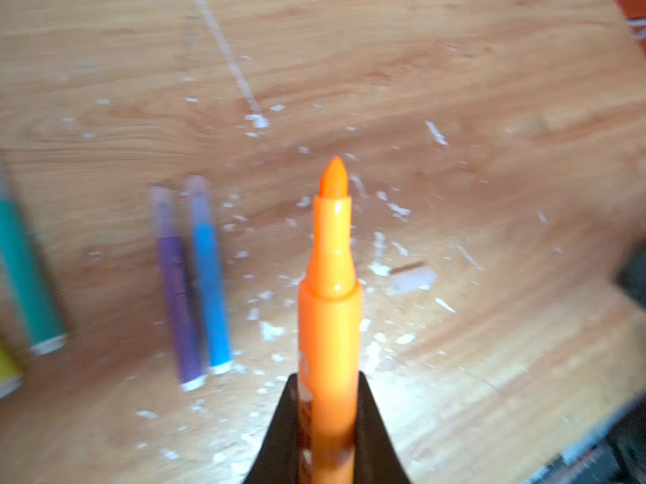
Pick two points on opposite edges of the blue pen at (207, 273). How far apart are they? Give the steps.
Actual size ≈ 13.7 cm
Edges: (196, 176), (220, 373)
Apparent size = √((220 − 196)² + (373 − 176)²) = 198 px
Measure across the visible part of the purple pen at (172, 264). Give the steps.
Actual size ≈ 13.7 cm
Edges: (159, 186), (194, 389)
Apparent size = √((194 − 159)² + (389 − 186)²) = 206 px
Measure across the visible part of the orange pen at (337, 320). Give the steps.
Actual size ≈ 1.4 cm
Edges: (298, 320), (360, 320)
Apparent size = 360 − 298 = 62 px
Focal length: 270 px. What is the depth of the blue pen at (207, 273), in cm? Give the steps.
Distance from the camera = focal length × actual size ÷ apparent size = 270 × 13.7 ÷ 198 = 18.7 cm
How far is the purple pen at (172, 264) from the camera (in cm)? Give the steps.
Distance from the camera = focal length × actual size ÷ apparent size = 270 × 13.7 ÷ 206 = 18.0 cm
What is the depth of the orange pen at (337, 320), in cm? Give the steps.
Distance from the camera = focal length × actual size ÷ apparent size = 270 × 1.4 ÷ 62 = 6.1 cm
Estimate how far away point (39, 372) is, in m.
0.17
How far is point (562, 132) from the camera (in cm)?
31.6
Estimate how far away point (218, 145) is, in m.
0.23
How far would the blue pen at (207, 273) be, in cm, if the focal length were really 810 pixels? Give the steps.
Distance from the camera = focal length × actual size ÷ apparent size = 810 × 13.7 ÷ 198 = 56.0 cm
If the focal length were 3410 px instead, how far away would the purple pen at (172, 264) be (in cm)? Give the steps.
Distance from the camera = focal length × actual size ÷ apparent size = 3410 × 13.7 ÷ 206 = 226.8 cm
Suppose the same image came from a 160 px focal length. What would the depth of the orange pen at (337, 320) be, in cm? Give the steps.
Distance from the camera = focal length × actual size ÷ apparent size = 160 × 1.4 ÷ 62 = 3.6 cm
